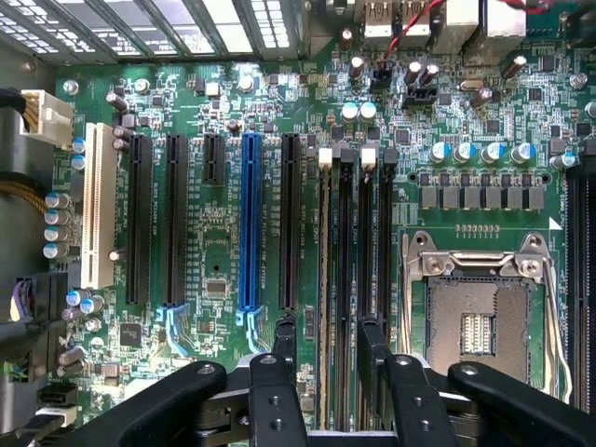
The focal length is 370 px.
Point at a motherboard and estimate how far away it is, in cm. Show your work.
Location: (272, 190)
Opposite edges: (55, 236), (565, 234)
Size in the image = √((565 - 55)² + (236 - 234)²) = 510 px
True size ≈ 26.6 cm
Distance = focal length · true size / size in the image = 370 · 26.6 / 510 = 19.3 cm
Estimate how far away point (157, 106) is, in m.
0.201
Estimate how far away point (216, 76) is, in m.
0.199
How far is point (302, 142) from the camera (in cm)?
19.4
